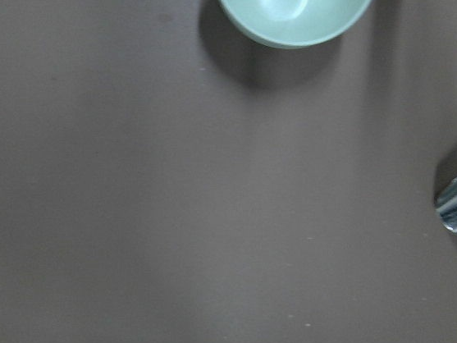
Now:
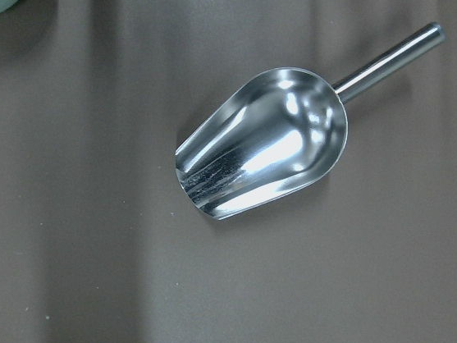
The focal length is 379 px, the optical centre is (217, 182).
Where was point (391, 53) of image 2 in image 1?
out of view
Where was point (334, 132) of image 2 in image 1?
out of view
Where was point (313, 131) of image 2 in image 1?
out of view
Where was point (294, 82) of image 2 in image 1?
out of view
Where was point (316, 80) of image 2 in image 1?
out of view
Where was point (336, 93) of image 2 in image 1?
out of view
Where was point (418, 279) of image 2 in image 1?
out of view
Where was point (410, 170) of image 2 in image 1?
out of view
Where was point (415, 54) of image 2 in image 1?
out of view
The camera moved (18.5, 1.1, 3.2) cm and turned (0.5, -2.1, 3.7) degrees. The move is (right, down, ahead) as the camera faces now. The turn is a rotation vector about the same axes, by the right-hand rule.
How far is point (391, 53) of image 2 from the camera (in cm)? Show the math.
In image 1: out of view, so can't triangulate
Depth ~ 29.5 cm
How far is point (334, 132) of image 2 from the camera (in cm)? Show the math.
In image 1: out of view, so can't triangulate
Depth ~ 30.4 cm
